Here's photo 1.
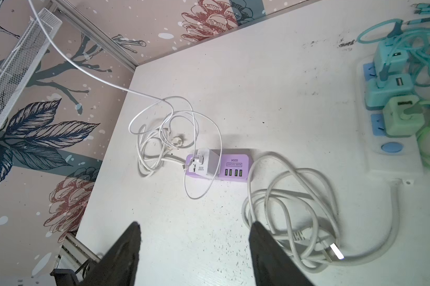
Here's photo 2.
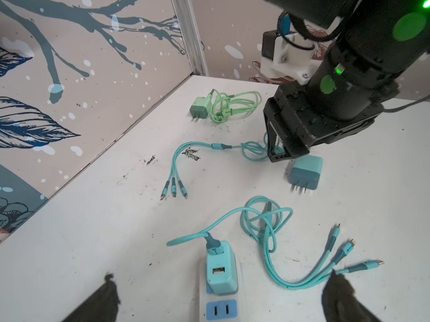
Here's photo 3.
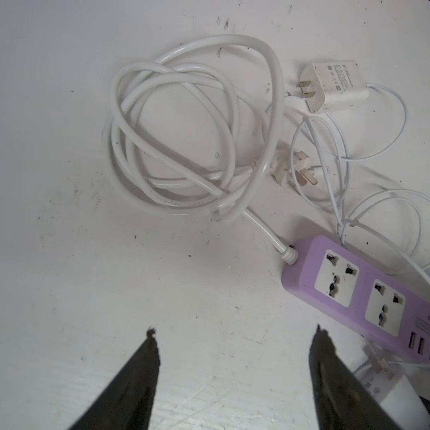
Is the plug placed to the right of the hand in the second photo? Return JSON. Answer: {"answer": true}
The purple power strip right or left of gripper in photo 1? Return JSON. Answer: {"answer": "right"}
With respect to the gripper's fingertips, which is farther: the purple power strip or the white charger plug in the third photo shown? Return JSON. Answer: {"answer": "white charger plug"}
